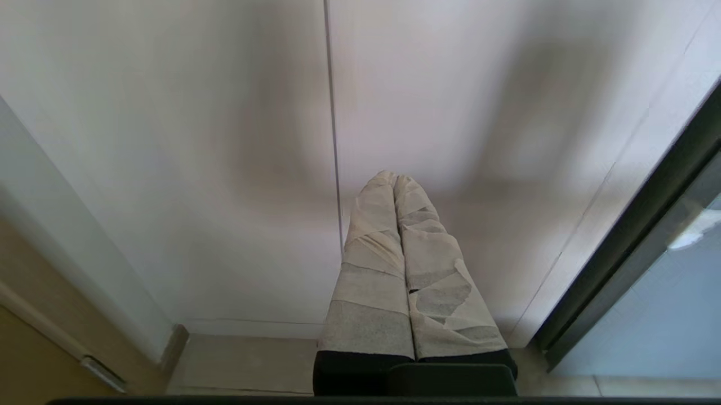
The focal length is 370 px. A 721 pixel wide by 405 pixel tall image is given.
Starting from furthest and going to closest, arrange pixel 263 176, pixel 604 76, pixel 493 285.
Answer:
pixel 493 285 > pixel 263 176 > pixel 604 76

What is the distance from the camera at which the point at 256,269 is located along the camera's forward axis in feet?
2.823

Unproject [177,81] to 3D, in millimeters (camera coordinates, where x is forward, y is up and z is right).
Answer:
(528, 169, -256)

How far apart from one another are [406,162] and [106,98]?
0.463 meters

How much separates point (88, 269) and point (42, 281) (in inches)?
4.08

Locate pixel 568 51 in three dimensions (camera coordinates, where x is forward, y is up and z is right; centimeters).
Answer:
(47.9, 19.3, 27.0)

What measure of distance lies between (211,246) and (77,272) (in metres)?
0.240

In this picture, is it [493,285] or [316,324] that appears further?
[316,324]

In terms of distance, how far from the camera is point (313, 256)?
815mm

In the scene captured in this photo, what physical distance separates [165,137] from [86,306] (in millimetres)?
404

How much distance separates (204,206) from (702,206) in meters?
0.829

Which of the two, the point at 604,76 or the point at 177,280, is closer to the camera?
the point at 604,76

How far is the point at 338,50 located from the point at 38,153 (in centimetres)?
52.7

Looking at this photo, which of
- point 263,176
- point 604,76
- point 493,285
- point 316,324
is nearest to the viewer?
point 604,76

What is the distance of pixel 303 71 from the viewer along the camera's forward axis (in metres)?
0.511

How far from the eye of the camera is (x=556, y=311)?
0.962 metres

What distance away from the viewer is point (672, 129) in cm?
55.7

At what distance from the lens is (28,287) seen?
60.5 cm

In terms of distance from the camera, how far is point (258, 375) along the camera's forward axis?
1047mm

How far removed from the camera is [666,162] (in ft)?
2.031

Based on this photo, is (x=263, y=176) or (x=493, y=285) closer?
(x=263, y=176)

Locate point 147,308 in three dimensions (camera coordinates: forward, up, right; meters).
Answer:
(0.938, -0.272, -0.535)

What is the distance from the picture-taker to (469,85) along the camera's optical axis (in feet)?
1.688
